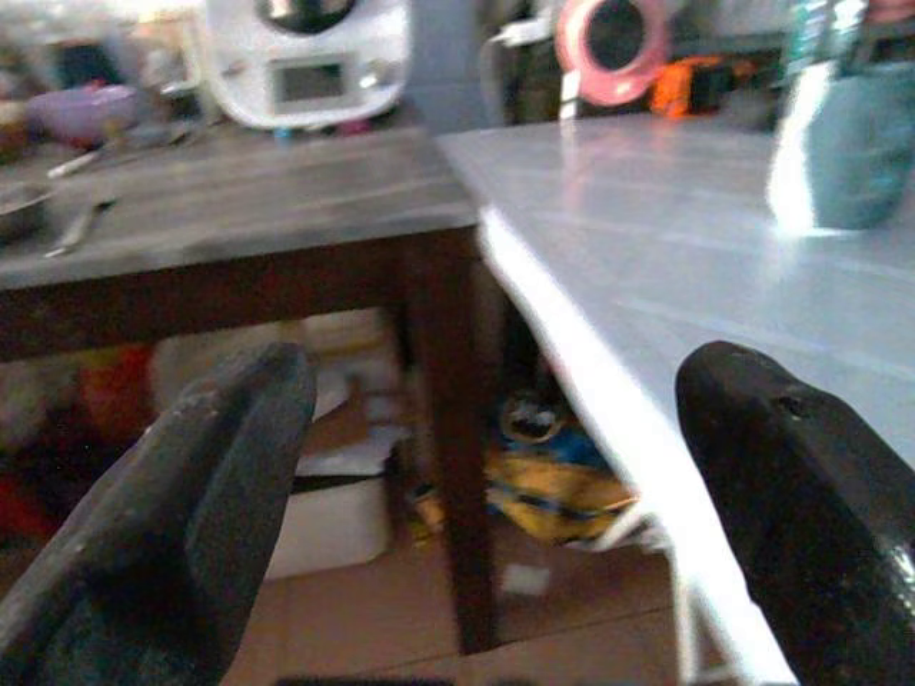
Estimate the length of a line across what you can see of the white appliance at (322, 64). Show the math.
Real span ≈ 27.9 cm
Edge pixels: (205, 64), (409, 64)
Span in the image = 409 − 205 = 204 px
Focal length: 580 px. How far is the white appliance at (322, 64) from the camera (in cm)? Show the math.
Depth = focal length × real span ÷ span in the image = 580 × 27.9 ÷ 204 = 79.3 cm
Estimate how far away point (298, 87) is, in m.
0.786
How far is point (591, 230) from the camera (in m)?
0.416
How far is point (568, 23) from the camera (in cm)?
71.4
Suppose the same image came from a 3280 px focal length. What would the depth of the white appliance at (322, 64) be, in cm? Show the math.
Depth = focal length × real span ÷ span in the image = 3280 × 27.9 ÷ 204 = 448.6 cm
